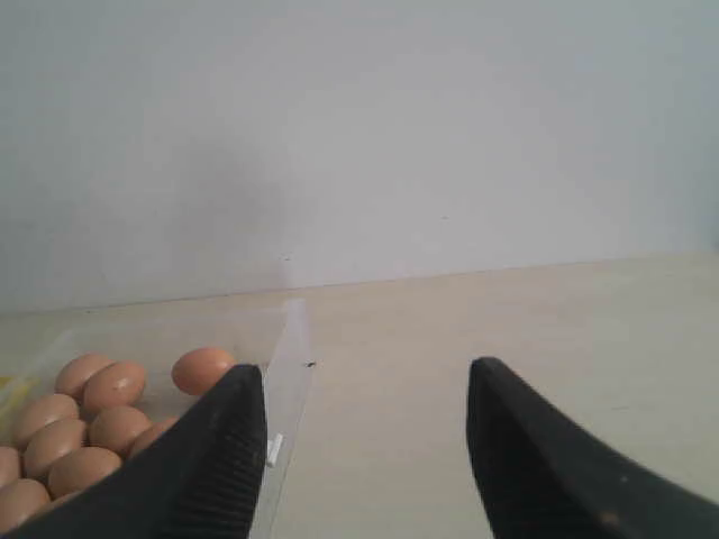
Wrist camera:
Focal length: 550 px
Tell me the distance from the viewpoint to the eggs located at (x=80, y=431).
Maybe 43.3 cm.

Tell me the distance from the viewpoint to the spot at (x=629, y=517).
Maybe 6.3 cm.

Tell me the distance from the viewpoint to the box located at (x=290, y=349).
Maybe 48.3 cm.

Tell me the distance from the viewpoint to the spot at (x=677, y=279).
Maybe 65.3 cm.

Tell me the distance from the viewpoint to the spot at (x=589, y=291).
Maybe 64.8 cm.

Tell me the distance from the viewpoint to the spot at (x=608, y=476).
Maybe 7.3 cm.

